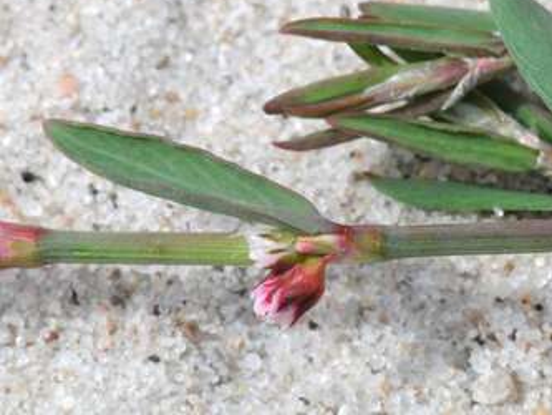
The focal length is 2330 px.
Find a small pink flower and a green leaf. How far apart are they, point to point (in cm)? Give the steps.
Small pink flower: pixel (290, 291), depth ≈ 9.5 cm
Green leaf: pixel (183, 176), depth ≈ 9.7 cm
Difference in the image plane ≈ 0.7 cm
Depth difference = 9.7 - 9.5 = 0.2 cm
Straight-line distance = √(difference in the image plane² + depth difference²) = √(0.7² + 0.2²) = 0.7 cm
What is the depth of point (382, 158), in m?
0.120
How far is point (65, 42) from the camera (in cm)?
12.2
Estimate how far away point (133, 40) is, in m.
0.122
